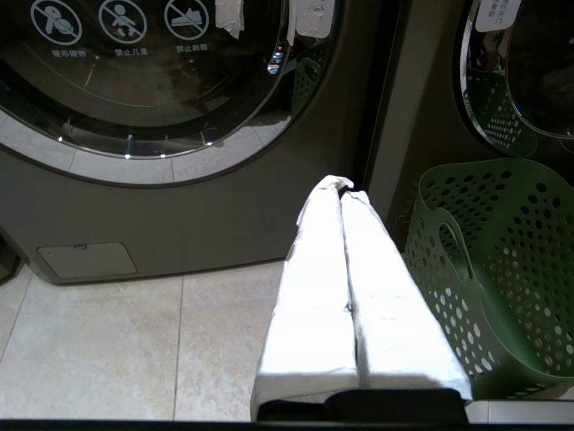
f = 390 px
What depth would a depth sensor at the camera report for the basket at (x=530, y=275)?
Depth: 29.6 inches.
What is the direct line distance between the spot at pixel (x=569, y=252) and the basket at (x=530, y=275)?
The distance is about 4.4 inches.
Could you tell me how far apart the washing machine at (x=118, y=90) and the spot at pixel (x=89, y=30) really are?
Best guess: 3.4 inches.
